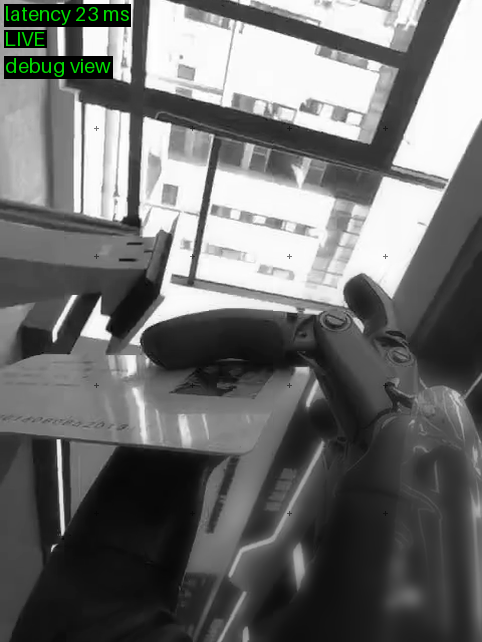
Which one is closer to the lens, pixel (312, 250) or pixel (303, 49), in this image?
Pixel (303, 49).
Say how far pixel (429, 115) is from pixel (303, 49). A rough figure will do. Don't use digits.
One hundred centimetres.
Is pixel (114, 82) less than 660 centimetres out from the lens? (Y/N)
Y.
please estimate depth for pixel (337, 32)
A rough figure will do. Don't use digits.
Two hundred ninety-six centimetres.
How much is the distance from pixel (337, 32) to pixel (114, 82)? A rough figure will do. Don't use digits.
One hundred fifty-two centimetres.
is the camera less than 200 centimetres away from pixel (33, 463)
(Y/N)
N.
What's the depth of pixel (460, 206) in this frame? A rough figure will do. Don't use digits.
Two hundred ninety-four centimetres.
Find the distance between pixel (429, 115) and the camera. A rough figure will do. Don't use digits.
Three hundred sixteen centimetres.
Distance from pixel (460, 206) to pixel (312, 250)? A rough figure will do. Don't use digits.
One hundred twenty centimetres.
